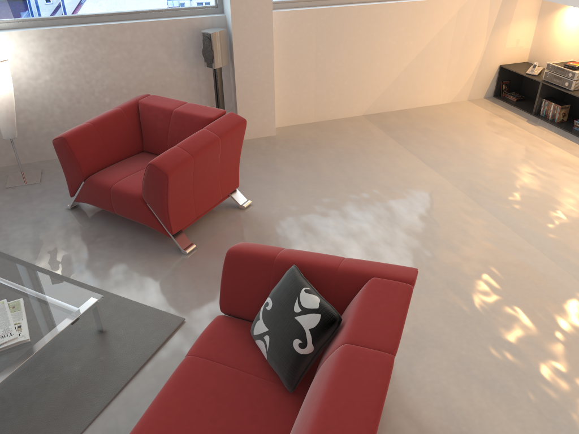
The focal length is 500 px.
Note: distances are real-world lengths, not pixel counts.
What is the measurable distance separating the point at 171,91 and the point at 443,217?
9.38 ft

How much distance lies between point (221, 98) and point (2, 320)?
3027 mm

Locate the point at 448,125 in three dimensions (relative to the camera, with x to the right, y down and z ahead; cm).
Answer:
(175, -101, 552)

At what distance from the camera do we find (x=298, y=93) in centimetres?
540

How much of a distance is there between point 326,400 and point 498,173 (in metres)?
3.54

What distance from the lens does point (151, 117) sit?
4.05m

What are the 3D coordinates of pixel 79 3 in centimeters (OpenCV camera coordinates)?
(-185, -188, 441)

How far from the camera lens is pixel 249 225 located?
153 inches

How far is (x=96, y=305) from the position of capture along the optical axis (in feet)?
9.18

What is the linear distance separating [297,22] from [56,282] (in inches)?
136

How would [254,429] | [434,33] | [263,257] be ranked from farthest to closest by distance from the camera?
[434,33], [263,257], [254,429]

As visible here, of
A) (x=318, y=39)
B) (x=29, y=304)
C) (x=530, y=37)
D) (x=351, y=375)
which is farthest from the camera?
(x=530, y=37)

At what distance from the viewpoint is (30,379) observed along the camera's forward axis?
263 centimetres

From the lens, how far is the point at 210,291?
10.6 feet

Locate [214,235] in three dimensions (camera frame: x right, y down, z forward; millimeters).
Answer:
(-566, 138, 3760)

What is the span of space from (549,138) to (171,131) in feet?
12.6

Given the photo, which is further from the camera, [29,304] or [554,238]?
[554,238]

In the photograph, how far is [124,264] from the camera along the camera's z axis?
11.4 feet

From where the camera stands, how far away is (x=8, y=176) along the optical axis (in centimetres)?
459

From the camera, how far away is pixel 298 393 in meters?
2.12

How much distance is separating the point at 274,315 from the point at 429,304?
4.27 ft

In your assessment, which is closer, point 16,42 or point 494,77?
point 16,42

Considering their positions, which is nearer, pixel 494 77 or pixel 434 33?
pixel 434 33
